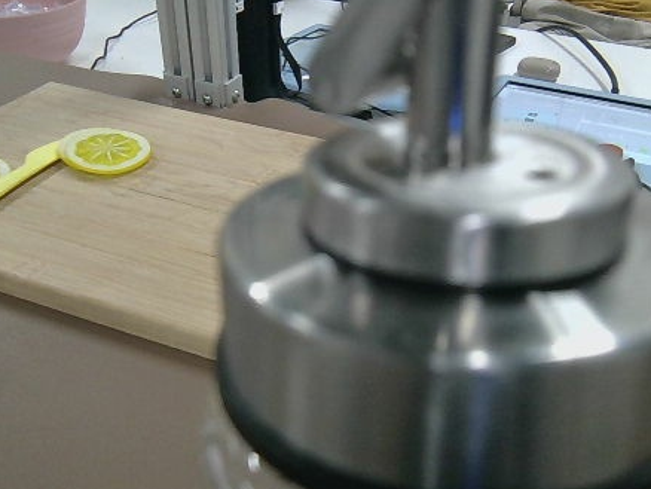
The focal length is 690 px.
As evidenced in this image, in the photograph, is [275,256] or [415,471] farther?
[275,256]

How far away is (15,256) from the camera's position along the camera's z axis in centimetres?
41.7

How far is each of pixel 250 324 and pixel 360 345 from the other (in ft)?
0.15

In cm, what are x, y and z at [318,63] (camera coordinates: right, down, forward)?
(-0.2, -6.2, 23.6)

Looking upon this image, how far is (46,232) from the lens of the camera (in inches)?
17.23

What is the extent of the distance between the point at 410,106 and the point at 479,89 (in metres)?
0.02

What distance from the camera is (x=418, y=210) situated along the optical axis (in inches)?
9.66

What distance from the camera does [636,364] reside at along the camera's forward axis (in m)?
0.27

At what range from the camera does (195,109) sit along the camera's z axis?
2.011 feet

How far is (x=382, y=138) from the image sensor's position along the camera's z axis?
288mm

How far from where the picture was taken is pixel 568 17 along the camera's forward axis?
1.69 meters

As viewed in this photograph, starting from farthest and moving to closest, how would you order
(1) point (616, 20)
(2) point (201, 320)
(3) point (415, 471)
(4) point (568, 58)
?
(1) point (616, 20) > (4) point (568, 58) > (2) point (201, 320) > (3) point (415, 471)

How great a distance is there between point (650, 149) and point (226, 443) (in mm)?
612

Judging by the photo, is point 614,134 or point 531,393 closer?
point 531,393

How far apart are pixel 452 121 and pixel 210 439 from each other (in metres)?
0.19

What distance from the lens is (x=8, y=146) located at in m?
0.53

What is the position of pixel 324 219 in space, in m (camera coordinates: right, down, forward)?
(0.000, -0.010, 0.263)

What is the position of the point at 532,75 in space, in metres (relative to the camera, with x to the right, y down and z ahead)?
(0.288, -0.235, 0.950)

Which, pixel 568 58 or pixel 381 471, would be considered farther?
pixel 568 58

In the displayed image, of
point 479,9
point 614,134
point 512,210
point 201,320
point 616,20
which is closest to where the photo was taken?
point 479,9

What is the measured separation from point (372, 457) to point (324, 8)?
1112mm

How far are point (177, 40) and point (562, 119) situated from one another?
1.480 feet

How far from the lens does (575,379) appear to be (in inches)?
9.61
